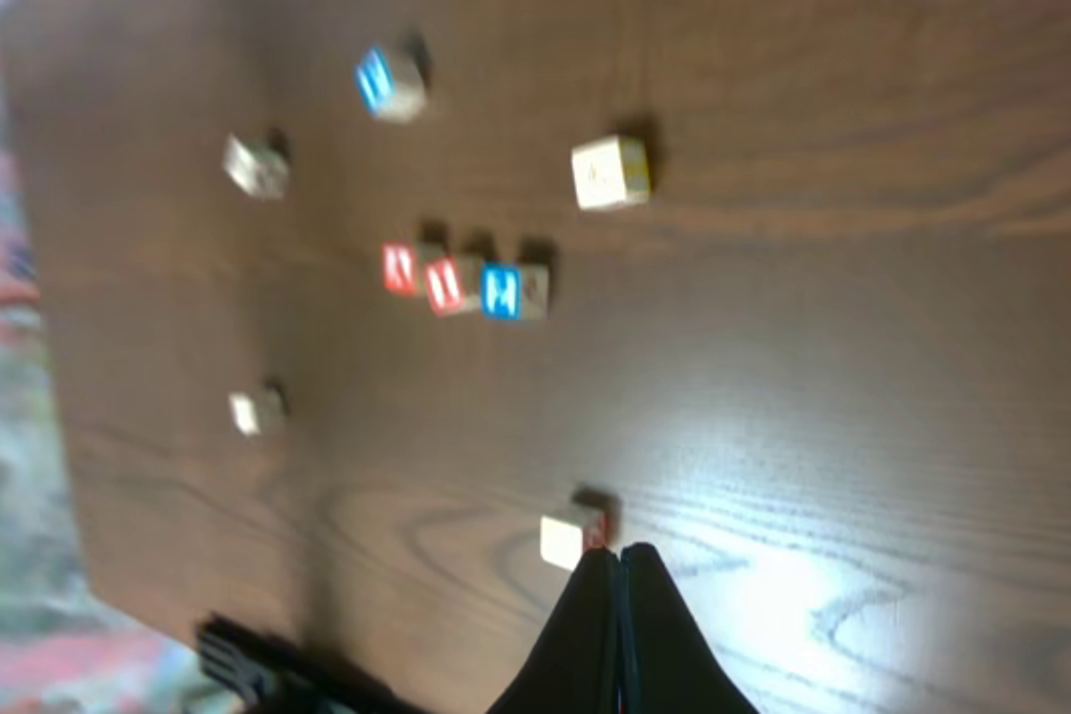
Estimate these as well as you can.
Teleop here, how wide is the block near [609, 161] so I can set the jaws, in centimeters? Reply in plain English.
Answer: The estimated width of the block near [609, 161] is 4.0 centimeters.
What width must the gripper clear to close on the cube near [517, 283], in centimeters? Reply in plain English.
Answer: The physical width of the cube near [517, 283] comes out to 4.1 centimeters.
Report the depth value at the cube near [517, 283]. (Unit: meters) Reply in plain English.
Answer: The cube near [517, 283] has a depth from the camera of 0.391 meters.
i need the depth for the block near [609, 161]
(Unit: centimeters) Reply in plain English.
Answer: The block near [609, 161] appears at a camera distance of 34.7 centimeters.
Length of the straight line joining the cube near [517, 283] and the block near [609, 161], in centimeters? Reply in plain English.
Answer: Taking depth into account, the cube near [517, 283] and the block near [609, 161] are 9.3 centimeters apart.
